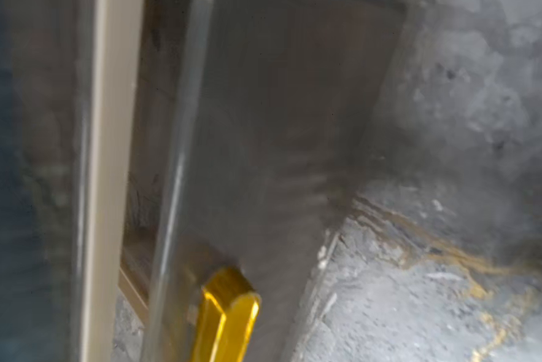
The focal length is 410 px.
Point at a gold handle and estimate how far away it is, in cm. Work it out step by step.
Position in the image: (228, 310)
Edge pixels: (195, 341), (243, 356)
Apparent size = sqrt((243 - 195)^2 + (356 - 341)^2) = 50 px
Physical size ≈ 1.3 cm
Distance = focal length * physical size / apparent size = 410 * 1.3 / 50 = 10.7 cm
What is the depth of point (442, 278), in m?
0.122
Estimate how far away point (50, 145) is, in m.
0.080
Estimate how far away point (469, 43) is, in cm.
10.7
